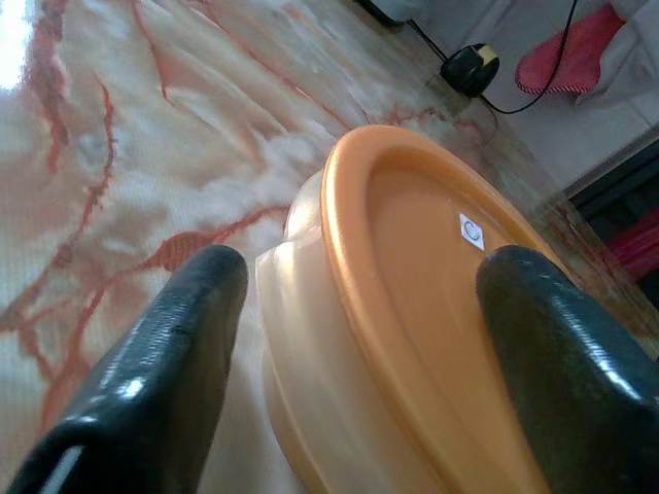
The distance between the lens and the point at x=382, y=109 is 0.351 meters.
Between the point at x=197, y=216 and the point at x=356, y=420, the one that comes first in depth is the point at x=356, y=420.
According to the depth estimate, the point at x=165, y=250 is 0.131 meters from the camera.
